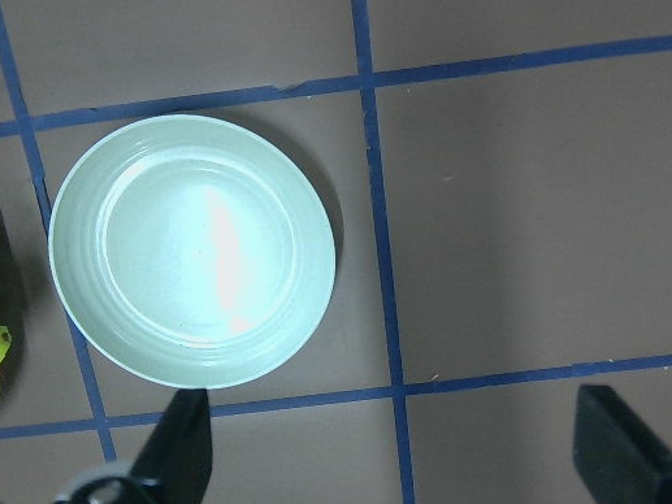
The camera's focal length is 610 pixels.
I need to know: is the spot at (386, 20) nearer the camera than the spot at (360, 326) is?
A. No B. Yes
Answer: B
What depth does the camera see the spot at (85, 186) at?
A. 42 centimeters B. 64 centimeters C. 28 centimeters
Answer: A
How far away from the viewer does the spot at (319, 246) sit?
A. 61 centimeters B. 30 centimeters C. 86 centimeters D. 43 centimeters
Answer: D
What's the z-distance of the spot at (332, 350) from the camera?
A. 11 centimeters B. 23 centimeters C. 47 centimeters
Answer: C
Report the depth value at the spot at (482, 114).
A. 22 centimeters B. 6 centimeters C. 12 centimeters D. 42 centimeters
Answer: D
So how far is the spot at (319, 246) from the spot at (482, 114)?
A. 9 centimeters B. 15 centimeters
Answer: B
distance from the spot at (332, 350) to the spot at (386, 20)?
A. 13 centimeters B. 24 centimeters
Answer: B
